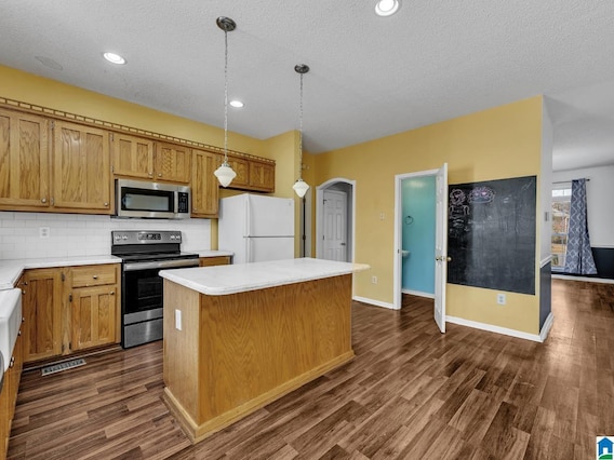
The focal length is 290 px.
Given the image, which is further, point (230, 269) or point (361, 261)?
point (361, 261)

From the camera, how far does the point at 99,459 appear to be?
1.59 meters

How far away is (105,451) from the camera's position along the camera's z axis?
5.39ft

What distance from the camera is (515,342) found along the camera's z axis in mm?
3155

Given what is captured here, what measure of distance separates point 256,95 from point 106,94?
5.55ft

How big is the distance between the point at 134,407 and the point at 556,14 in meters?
3.97

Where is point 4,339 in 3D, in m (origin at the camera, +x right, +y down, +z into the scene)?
(-1.20, 0.44, 1.18)

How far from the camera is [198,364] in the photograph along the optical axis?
5.87ft

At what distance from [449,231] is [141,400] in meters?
3.79

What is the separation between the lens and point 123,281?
2981 millimetres

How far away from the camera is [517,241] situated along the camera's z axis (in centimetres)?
334

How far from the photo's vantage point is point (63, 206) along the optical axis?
292cm

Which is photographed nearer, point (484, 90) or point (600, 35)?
point (600, 35)

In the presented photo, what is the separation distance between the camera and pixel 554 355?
9.31 ft

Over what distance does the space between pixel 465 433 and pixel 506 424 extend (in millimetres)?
314

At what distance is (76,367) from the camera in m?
2.61

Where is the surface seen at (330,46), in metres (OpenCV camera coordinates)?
(0.19, -1.50, 2.38)

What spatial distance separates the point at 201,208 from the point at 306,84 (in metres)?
2.05

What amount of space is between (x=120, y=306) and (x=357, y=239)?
347 centimetres

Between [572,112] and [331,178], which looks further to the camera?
[331,178]

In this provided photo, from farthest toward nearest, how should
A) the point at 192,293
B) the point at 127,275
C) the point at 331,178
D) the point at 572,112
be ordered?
the point at 331,178 → the point at 572,112 → the point at 127,275 → the point at 192,293

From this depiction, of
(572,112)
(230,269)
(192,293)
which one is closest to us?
(192,293)

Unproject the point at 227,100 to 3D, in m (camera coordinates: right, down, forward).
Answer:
(-0.92, -1.50, 3.41)
